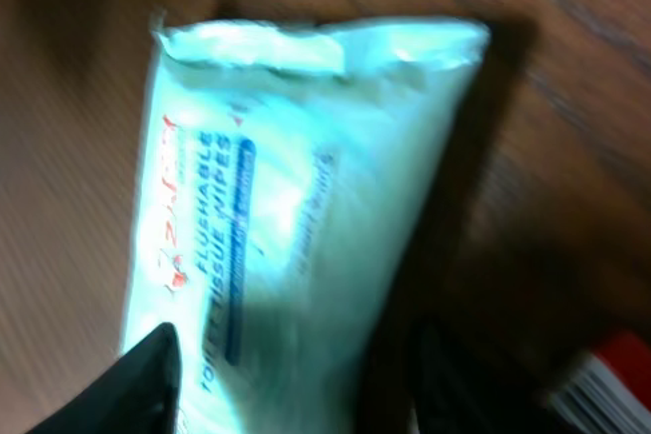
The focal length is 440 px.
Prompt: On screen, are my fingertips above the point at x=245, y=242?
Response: No.

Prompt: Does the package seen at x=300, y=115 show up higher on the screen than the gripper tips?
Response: Yes.

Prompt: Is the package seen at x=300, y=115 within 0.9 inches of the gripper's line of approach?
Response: No.

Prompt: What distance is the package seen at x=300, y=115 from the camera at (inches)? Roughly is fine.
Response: Its depth is about 3 inches.

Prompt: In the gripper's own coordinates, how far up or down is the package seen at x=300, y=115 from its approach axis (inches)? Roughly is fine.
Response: You'd move 2 inches up.

